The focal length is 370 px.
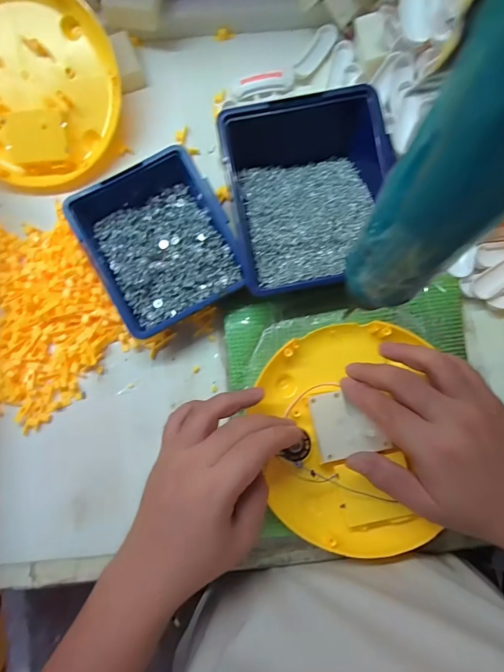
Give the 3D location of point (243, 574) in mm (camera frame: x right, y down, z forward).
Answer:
(-8, 222, 339)

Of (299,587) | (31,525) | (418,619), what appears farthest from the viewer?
(31,525)

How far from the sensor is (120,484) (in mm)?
344

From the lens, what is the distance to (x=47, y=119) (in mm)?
373

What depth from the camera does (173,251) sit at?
13.57 inches

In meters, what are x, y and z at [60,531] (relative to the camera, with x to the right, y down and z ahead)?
(-0.175, 0.179, 0.337)

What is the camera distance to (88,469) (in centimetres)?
34.8

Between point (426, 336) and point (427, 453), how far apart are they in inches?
5.21

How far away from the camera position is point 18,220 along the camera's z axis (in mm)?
394

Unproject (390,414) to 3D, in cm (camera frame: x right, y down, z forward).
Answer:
(9.7, 5.5, 25.6)

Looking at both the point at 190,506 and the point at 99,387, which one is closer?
the point at 190,506

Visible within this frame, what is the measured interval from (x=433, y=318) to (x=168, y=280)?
249 mm

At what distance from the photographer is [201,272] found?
1.107 ft

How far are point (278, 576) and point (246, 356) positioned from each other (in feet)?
0.635

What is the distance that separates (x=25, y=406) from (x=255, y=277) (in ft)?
0.816

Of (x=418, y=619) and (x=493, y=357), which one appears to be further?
(x=493, y=357)

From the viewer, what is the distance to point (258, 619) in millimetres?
276

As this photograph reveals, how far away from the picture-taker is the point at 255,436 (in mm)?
254

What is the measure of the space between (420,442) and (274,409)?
0.399 feet

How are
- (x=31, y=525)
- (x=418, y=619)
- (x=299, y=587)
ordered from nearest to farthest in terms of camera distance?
(x=418, y=619) → (x=299, y=587) → (x=31, y=525)

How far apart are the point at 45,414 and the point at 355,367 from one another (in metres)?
0.290

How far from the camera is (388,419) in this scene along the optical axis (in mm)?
255

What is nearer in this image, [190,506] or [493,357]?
[190,506]
